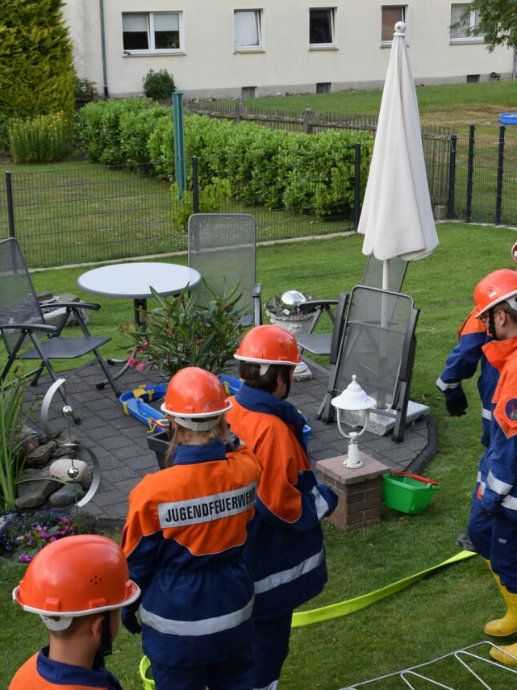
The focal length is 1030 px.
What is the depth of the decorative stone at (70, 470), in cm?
669.9
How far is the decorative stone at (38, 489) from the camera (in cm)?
648.4
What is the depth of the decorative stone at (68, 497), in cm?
649.2
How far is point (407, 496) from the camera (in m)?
6.598
